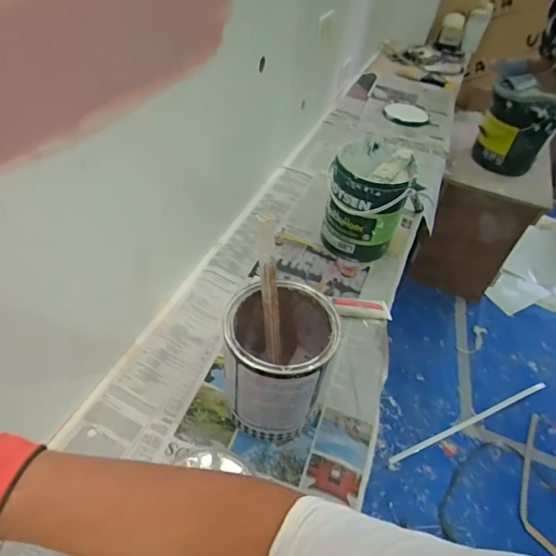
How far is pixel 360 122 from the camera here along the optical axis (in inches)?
59.05

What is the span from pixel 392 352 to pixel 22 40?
189.9 cm

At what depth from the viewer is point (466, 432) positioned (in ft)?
5.607

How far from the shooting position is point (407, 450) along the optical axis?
64.47 inches

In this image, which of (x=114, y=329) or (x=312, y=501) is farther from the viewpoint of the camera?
(x=114, y=329)

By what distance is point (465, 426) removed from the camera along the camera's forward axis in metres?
1.727

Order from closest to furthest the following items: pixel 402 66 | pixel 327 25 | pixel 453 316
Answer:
1. pixel 327 25
2. pixel 402 66
3. pixel 453 316

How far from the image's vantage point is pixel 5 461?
0.936 ft

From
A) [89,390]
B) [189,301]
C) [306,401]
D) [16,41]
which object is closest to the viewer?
[16,41]

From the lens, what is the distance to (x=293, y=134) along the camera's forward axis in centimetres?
132.7

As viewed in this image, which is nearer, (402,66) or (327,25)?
(327,25)

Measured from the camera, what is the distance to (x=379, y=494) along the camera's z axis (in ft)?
4.955

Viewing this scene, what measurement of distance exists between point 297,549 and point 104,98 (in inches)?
20.35

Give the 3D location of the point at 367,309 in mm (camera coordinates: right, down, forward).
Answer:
(180, 64, 853)

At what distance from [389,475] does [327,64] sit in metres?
1.432

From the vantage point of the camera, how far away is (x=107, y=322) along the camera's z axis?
2.321 ft

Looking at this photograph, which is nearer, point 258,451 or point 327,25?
point 258,451

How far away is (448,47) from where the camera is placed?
2195 millimetres

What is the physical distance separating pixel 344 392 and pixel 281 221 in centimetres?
47.3

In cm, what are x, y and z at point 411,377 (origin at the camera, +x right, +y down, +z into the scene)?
(60.7, 45.1, 193.7)

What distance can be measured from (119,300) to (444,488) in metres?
1.389

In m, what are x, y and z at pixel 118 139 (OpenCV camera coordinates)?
(-0.235, -0.203, 0.628)

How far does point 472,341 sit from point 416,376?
358 mm
